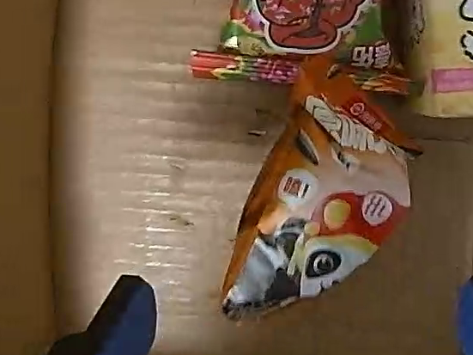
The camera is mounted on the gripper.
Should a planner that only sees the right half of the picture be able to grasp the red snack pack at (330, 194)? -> yes
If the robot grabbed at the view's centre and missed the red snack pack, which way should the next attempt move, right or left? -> right
